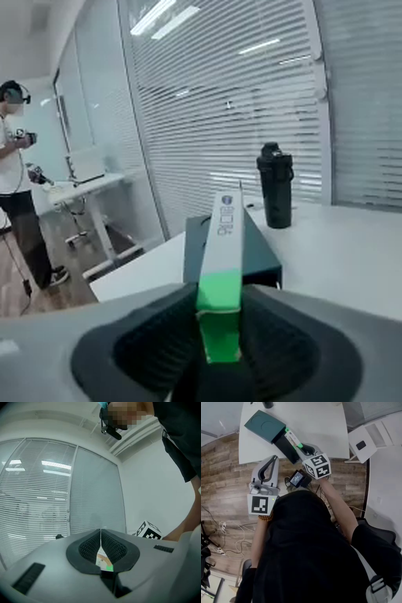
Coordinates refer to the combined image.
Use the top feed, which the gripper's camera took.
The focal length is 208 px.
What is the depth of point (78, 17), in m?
1.53
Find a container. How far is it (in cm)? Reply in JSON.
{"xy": [262, 255], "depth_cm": 32.2}
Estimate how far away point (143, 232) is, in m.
1.78
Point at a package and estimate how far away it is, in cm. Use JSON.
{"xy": [225, 247], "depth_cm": 12.3}
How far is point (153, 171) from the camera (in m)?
1.32
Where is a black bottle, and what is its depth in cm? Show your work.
Pixel: (273, 187)
Opposite edges: (272, 142), (280, 227)
Apparent size = √((280 - 272)² + (227 - 142)²) = 85 px
Real size ≈ 21.8 cm
Distance = focal length · real size / apparent size = 208 · 21.8 / 85 = 53.3 cm
